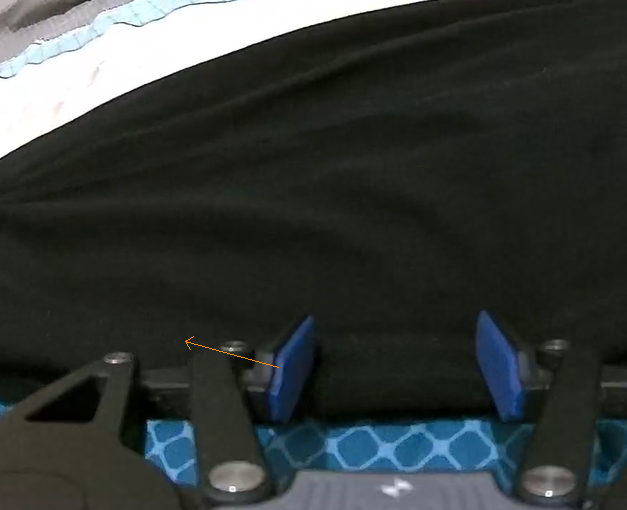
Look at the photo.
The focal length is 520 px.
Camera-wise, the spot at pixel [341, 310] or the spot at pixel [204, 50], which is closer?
The spot at pixel [341, 310]

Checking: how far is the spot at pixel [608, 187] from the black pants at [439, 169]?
Roughly 2.4 inches

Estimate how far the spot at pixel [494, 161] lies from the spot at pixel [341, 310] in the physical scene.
Roughly 3.0 inches

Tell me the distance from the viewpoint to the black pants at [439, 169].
Roughly 7.4 inches

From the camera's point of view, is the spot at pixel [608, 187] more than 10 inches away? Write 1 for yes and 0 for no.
0

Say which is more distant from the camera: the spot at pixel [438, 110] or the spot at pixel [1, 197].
The spot at pixel [1, 197]

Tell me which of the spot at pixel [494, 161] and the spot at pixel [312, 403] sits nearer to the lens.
The spot at pixel [312, 403]

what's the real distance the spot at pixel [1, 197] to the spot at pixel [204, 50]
Roughly 7.9 inches

